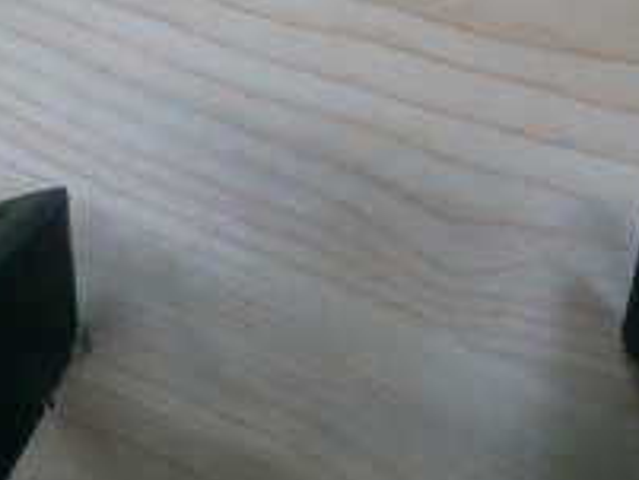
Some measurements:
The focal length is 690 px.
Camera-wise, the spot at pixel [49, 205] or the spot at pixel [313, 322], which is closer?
the spot at pixel [49, 205]

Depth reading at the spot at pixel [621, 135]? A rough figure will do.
12 cm

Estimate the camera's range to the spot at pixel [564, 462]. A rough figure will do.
10 cm

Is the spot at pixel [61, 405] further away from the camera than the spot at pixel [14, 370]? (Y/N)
Y

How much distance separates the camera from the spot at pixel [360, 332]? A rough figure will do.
10 cm

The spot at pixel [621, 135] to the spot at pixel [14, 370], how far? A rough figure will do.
10 cm

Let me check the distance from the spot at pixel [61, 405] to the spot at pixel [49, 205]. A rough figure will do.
3 cm

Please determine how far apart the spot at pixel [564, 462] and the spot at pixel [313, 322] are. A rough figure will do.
4 cm

